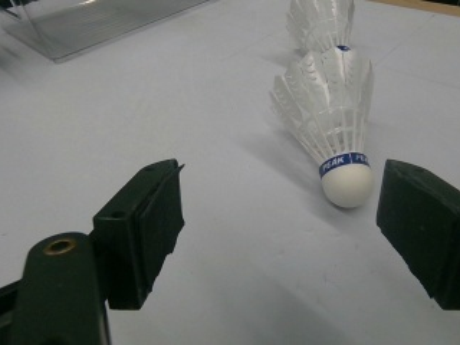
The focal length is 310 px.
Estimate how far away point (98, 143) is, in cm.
21.4
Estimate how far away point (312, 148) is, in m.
0.164
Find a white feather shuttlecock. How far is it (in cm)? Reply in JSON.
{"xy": [322, 91], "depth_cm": 16.8}
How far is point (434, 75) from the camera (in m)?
0.250
